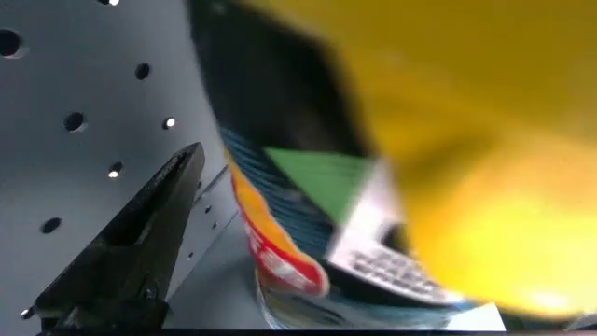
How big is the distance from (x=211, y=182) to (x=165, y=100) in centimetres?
6.3

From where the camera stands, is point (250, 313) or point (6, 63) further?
point (250, 313)

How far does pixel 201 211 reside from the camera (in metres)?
0.169

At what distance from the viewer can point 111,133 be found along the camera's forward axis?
9.4 centimetres

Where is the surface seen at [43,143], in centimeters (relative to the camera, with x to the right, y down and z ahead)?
(-6.5, -0.7, 7.7)

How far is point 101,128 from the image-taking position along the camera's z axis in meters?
0.090

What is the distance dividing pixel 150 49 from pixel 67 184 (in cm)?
4.8

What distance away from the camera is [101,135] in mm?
92

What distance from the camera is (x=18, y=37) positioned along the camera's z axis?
0.064 meters

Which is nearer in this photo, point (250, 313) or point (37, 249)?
point (37, 249)

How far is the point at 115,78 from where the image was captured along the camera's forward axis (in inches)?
3.44

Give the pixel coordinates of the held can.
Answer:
[401, 187]

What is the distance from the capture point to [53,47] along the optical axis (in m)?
0.070

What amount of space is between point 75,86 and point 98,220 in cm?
4.9

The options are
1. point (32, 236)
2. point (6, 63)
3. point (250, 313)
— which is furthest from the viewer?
point (250, 313)

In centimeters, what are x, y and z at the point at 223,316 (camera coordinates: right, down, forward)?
(-4.5, 8.6, 17.9)

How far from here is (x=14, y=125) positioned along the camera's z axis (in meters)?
0.069
